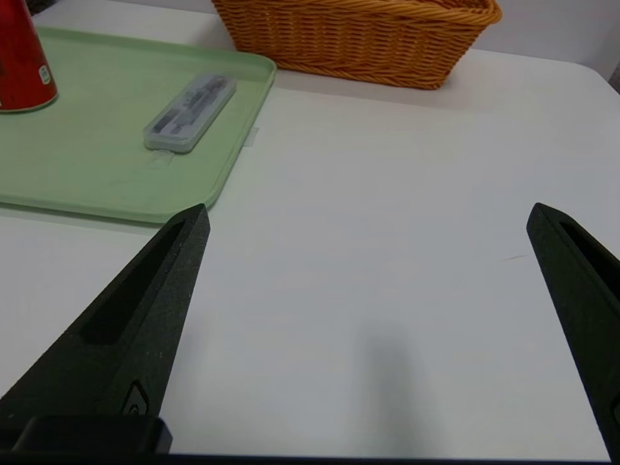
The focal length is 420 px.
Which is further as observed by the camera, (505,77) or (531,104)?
(505,77)

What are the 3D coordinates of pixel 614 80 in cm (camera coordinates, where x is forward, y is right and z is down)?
(81.8, 62.0, -31.0)

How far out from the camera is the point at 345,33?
0.405 meters

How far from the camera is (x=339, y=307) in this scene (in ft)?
0.747

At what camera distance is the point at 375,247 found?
0.868ft

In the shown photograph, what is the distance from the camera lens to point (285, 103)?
0.400 metres

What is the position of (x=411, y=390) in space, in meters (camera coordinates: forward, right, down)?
(0.195, 0.048, 0.075)

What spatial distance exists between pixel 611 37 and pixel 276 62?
0.446 metres

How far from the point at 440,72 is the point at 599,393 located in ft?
1.322

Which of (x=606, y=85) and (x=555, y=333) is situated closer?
(x=555, y=333)

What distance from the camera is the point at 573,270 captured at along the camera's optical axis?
0.093 metres

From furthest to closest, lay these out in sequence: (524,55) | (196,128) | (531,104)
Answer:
(524,55), (531,104), (196,128)

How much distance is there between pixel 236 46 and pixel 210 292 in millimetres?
323

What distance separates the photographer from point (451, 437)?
17.9 centimetres

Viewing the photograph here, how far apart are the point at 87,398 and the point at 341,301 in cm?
17.5

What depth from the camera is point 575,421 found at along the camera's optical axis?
0.614 feet

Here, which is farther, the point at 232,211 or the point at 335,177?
the point at 335,177

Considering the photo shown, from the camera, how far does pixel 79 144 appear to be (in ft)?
1.053

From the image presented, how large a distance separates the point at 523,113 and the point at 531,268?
23.4cm

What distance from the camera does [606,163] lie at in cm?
36.2

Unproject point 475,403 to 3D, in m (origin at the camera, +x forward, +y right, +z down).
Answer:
(0.191, 0.078, 0.080)

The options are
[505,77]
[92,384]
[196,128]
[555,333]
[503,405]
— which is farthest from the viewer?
[505,77]

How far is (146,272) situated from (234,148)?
0.792 feet
